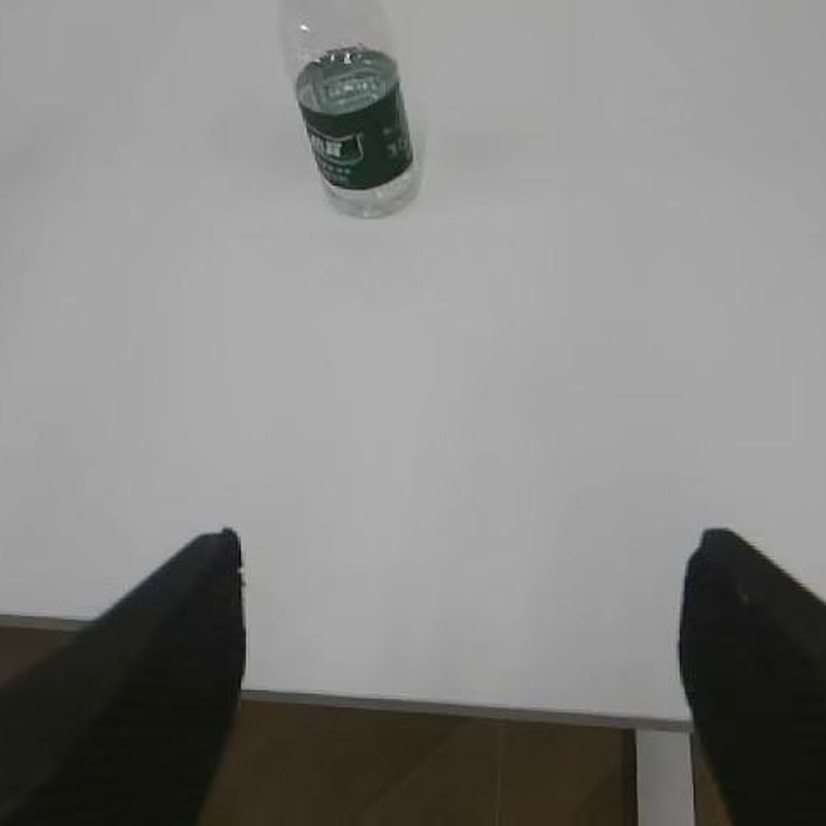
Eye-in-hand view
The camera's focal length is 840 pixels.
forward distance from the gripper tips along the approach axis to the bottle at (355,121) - 0.38m
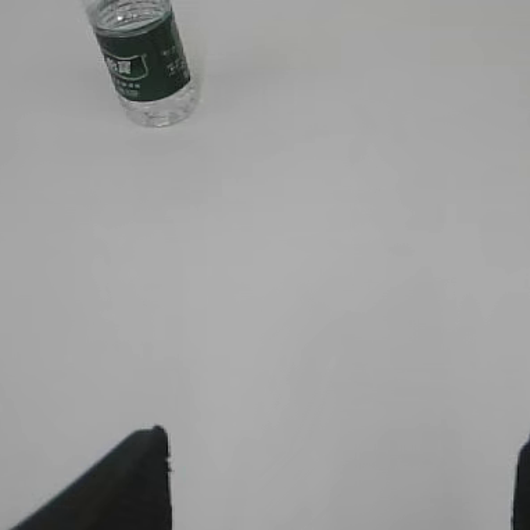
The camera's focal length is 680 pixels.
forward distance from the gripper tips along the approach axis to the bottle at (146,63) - 0.43m
